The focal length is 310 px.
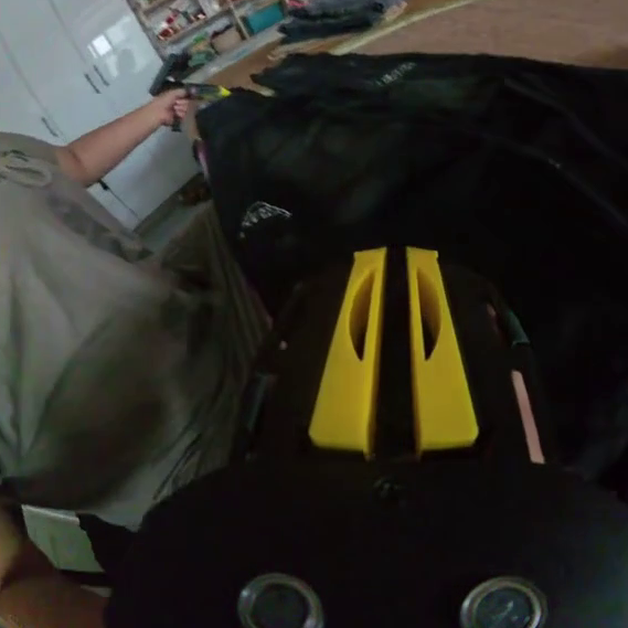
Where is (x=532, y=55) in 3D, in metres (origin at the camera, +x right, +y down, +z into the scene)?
(0.383, -0.472, 0.344)

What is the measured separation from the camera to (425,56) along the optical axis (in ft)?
1.51

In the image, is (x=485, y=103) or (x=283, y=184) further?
(x=283, y=184)

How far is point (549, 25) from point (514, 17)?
147 mm

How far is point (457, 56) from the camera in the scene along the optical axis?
0.41 meters

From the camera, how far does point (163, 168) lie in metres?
2.66

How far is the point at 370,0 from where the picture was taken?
625mm

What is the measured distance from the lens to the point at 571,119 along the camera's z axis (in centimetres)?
22.1

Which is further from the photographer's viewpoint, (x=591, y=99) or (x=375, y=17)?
(x=375, y=17)

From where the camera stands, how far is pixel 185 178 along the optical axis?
2795mm

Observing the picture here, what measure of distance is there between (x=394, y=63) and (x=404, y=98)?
0.21 meters

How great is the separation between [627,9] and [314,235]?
121.6 cm

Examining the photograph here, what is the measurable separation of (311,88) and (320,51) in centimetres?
40.9

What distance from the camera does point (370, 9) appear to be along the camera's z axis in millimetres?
638

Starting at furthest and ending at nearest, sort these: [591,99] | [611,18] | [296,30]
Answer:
[296,30], [611,18], [591,99]

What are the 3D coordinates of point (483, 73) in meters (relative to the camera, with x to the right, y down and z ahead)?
(0.250, -0.373, 0.339)

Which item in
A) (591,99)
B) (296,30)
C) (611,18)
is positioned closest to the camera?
(591,99)

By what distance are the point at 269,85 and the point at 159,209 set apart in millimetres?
2575

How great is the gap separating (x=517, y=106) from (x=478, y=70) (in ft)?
0.51

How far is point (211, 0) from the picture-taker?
6.820 feet

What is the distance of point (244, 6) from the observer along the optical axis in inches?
86.02

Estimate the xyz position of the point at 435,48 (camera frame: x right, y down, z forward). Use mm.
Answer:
(248, -605, 505)

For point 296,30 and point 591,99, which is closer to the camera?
point 591,99
